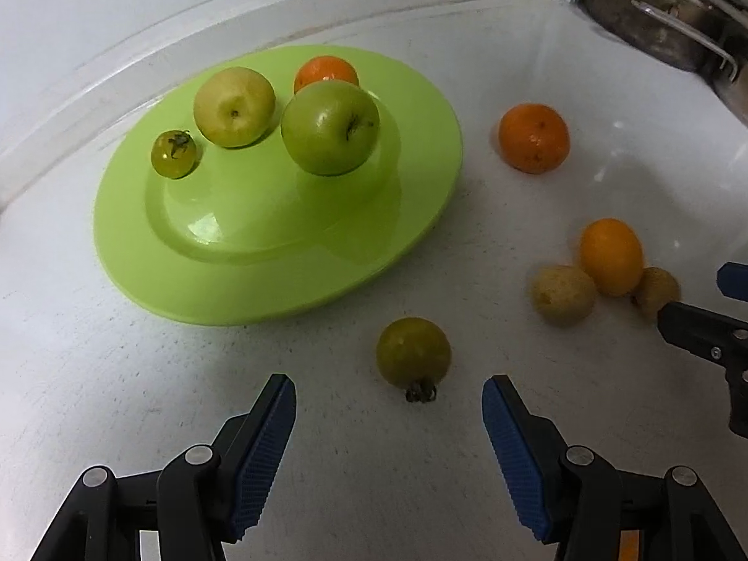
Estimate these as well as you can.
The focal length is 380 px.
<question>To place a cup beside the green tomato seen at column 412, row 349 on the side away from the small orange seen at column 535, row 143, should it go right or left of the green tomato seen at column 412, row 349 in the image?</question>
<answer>left</answer>
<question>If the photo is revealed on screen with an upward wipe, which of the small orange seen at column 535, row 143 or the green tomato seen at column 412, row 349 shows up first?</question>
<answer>the green tomato</answer>
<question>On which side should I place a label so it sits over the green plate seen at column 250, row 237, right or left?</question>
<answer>left</answer>
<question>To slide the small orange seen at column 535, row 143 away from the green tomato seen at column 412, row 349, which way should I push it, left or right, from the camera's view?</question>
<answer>right</answer>
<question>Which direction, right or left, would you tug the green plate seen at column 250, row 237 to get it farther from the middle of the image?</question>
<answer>left</answer>
